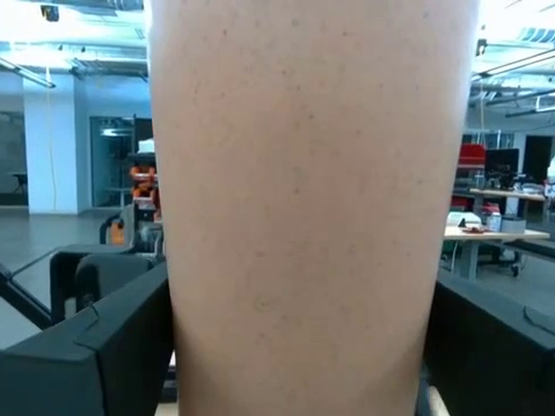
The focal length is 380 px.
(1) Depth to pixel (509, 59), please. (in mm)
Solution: approximately 4987 millimetres
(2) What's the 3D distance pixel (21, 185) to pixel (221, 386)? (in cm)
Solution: approximately 644.6 centimetres
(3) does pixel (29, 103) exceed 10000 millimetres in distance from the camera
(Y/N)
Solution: N
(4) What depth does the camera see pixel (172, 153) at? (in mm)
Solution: approximately 69 millimetres
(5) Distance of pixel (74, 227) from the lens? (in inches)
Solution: approximately 193.4 inches
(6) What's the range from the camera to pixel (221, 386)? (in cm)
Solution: approximately 7.4 centimetres
